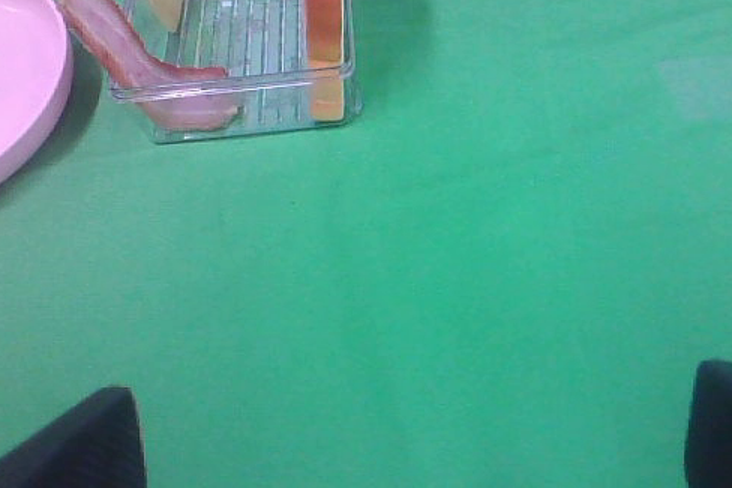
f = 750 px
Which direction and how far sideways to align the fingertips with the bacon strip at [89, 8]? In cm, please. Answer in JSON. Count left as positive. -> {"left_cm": 15}
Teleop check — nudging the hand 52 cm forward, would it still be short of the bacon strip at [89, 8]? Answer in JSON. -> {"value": false}
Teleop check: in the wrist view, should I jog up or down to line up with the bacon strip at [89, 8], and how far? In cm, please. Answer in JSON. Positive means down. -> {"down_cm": -4}
